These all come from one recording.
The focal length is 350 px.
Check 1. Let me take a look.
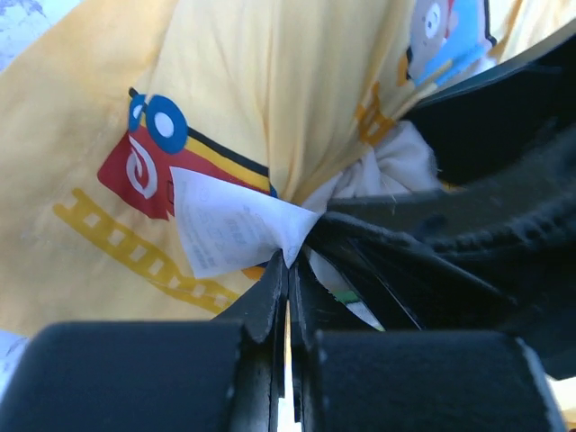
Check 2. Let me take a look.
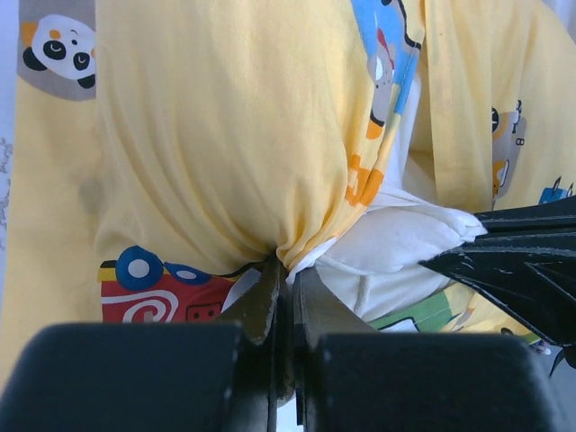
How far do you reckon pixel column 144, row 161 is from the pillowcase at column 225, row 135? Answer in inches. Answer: 1.3 inches
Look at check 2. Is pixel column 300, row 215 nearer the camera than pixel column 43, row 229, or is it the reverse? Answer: pixel column 300, row 215
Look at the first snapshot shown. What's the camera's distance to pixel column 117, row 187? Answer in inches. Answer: 5.8 inches
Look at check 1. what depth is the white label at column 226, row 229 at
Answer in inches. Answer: 5.1 inches
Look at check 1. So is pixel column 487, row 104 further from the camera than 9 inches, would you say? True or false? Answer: false
